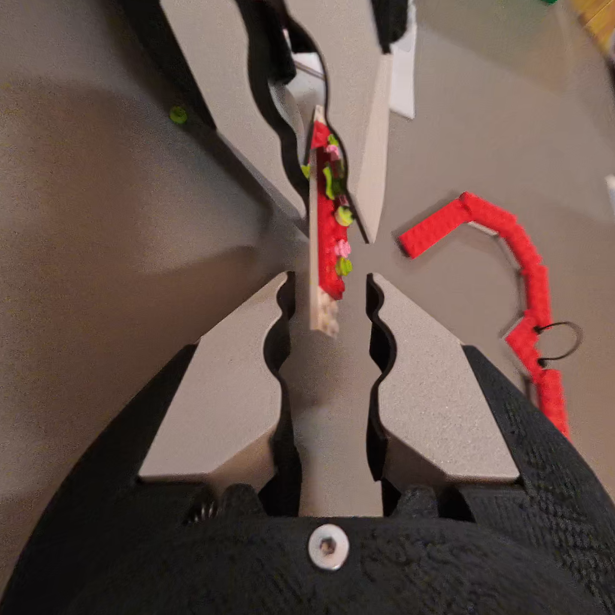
| camera depth of the strip located at x=325, y=242 | 13.0 cm. |
| camera depth of the loose lime stud located at x=177, y=114 | 17.9 cm. |
| depth to the surface at x=165, y=249 | 16.0 cm. |
| measured depth of the surface at x=586, y=335 | 25.4 cm. |
